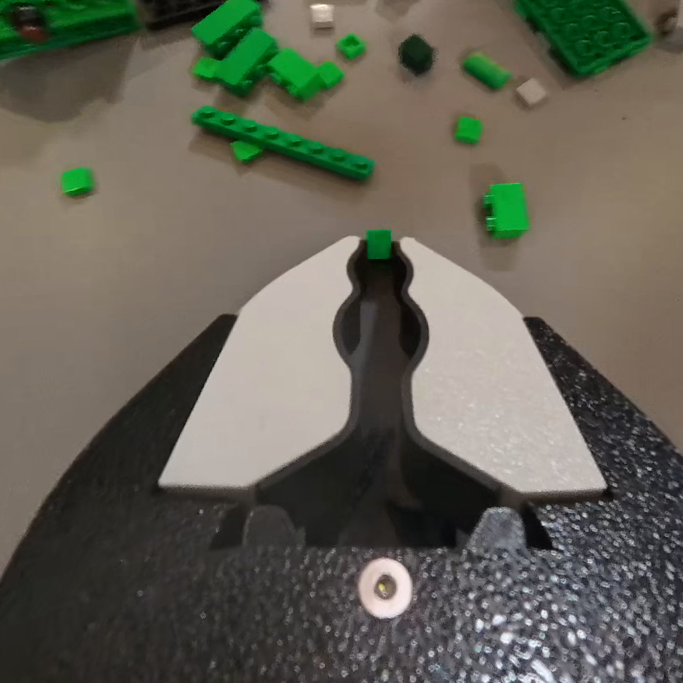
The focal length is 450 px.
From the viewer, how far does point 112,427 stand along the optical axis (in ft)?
0.255

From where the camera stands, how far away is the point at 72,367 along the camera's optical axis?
148mm

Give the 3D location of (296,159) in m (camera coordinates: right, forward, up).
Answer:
(-0.015, 0.150, 0.064)

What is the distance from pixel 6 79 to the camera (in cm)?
16.2

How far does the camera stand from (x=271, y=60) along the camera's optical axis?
14.6 centimetres

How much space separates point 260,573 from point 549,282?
0.121 meters

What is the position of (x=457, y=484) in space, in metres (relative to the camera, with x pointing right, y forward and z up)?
(0.018, 0.071, -0.021)

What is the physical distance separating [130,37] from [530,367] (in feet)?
0.599

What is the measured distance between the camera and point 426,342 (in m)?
0.088

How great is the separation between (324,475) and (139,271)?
0.108 metres

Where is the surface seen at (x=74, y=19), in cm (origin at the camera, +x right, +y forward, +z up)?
(-9.1, 14.8, 11.0)

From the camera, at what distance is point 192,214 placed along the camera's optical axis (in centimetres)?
15.1

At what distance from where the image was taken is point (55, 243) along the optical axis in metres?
0.153

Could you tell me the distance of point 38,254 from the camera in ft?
0.503

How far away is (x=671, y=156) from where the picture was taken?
0.456ft
